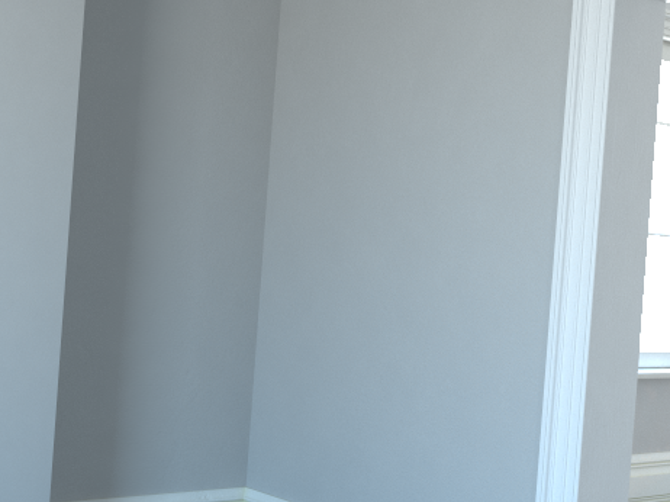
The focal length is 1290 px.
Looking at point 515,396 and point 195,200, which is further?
point 195,200

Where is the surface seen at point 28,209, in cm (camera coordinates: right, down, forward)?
(-93, -12, 403)

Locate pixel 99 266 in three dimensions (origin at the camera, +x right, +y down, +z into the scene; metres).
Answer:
(-0.80, 0.05, 4.49)

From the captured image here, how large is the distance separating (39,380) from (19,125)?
2.57 ft

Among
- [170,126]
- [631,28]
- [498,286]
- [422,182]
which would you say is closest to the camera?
[631,28]

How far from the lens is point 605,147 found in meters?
3.56

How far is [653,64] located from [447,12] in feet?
2.50

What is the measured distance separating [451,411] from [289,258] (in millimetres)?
1024

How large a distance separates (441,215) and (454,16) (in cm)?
64

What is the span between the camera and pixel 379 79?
4393 mm

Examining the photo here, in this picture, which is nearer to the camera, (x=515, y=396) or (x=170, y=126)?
(x=515, y=396)

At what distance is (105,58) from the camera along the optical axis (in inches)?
176

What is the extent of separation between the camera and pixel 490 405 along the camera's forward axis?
12.7 ft

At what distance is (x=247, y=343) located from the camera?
4868 mm

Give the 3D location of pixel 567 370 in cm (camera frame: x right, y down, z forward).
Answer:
(66, 34, 361)

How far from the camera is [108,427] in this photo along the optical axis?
14.9 feet

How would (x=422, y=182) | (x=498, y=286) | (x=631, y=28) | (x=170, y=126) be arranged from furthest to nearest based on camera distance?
(x=170, y=126) → (x=422, y=182) → (x=498, y=286) → (x=631, y=28)

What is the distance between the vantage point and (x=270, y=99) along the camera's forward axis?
4875 millimetres

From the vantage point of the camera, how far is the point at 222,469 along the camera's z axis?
4.83m

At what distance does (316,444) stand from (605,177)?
5.13 ft

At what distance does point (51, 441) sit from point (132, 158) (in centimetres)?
103

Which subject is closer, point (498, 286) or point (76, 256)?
point (498, 286)

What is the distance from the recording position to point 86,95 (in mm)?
4432
